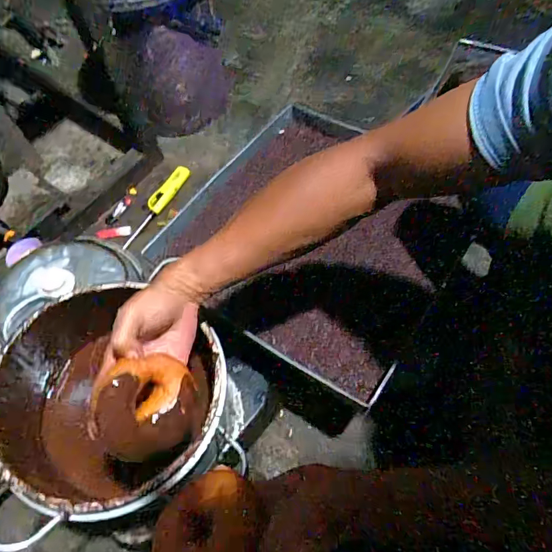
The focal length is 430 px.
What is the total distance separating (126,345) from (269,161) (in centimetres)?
54.4

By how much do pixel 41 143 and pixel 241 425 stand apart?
3.140ft

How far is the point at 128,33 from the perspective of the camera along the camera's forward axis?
0.915 metres

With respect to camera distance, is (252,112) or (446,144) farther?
(252,112)

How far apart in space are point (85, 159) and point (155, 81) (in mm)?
285

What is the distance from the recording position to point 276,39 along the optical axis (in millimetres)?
1038

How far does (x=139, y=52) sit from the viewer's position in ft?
3.152

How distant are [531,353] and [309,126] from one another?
0.580 meters

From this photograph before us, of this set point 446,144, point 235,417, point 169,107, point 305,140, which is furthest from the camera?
point 169,107

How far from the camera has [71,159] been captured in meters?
1.134

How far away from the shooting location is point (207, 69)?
104.1cm

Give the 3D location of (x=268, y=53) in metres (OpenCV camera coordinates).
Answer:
(-0.019, -0.551, 1.071)

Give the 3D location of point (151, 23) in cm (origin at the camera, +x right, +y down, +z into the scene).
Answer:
(-26.0, -52.6, 89.9)

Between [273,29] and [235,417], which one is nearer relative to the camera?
[235,417]

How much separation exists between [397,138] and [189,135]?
34.43 inches

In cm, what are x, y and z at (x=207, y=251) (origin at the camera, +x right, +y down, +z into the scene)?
(-7.1, -2.6, 44.8)

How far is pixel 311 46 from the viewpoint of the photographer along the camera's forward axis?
3.541 ft

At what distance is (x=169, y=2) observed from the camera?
0.865 meters

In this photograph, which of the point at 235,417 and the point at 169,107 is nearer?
the point at 235,417

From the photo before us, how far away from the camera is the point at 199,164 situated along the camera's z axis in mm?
1146

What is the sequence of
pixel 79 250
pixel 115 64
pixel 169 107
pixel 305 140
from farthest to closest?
1. pixel 169 107
2. pixel 115 64
3. pixel 305 140
4. pixel 79 250

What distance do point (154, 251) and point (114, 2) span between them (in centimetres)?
51.6

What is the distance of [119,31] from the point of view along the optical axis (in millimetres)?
902
